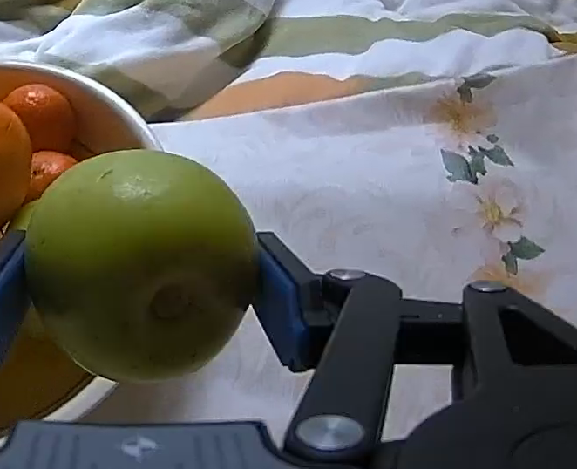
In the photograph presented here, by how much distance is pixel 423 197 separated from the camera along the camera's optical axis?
0.292 meters

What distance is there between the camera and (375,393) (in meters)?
0.074

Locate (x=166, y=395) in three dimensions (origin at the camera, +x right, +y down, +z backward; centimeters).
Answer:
(-4.3, 6.2, -24.1)

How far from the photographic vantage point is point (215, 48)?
21.14 inches

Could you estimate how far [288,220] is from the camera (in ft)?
0.930

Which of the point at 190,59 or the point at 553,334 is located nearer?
the point at 553,334

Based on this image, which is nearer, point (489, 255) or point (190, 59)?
point (489, 255)

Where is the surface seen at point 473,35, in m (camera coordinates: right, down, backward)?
(0.171, -0.167, -0.546)

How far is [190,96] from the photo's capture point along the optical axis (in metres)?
0.530

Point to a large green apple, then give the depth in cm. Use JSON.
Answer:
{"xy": [141, 266], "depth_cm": 11.3}

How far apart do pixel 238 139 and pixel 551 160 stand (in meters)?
0.157

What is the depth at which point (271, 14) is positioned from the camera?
0.625 metres

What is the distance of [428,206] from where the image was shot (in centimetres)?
28.9

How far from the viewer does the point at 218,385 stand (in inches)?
9.65

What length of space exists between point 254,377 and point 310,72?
351 millimetres

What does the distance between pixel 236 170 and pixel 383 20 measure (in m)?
0.380

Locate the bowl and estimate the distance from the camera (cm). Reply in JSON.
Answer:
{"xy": [110, 103], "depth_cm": 26.8}

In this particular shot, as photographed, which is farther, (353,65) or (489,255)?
(353,65)

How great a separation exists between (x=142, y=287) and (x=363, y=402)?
55 mm
